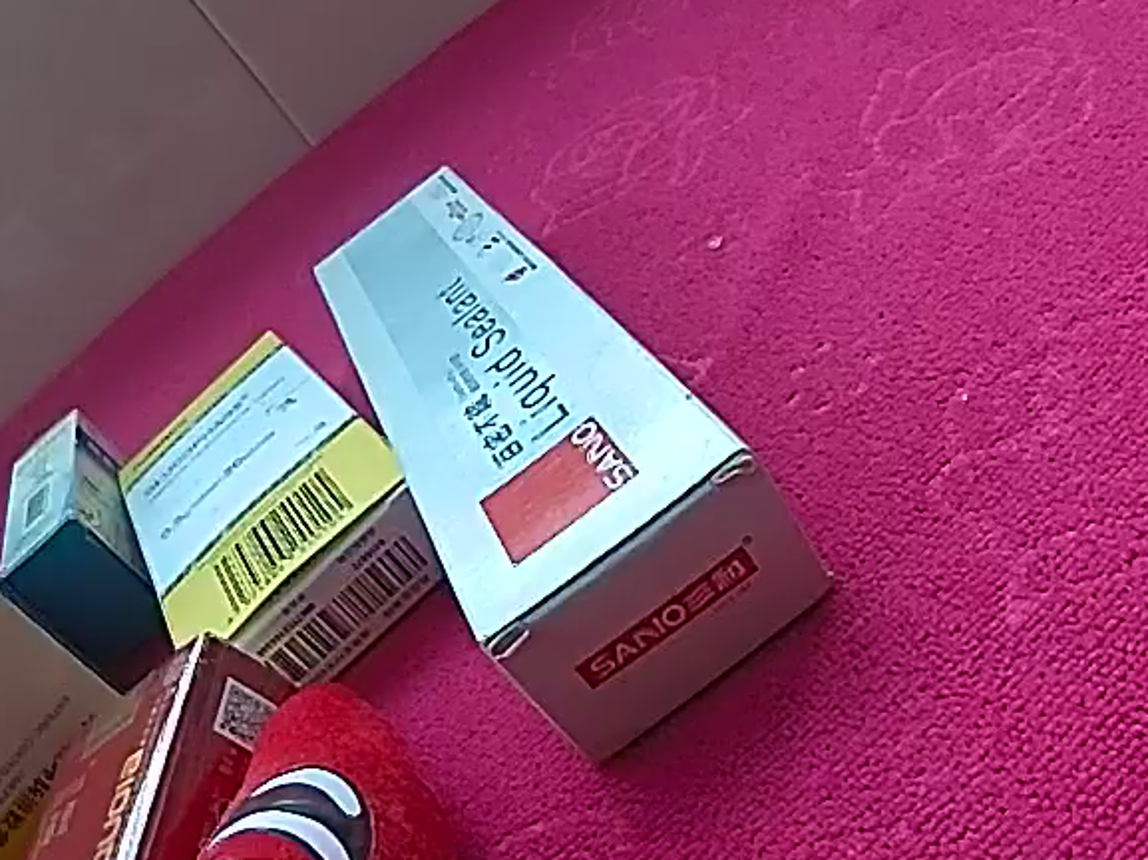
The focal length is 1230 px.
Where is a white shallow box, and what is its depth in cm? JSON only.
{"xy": [617, 548], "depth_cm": 15.0}
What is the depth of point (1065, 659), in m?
0.131
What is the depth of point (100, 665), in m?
0.280
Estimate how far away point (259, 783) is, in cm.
16.1
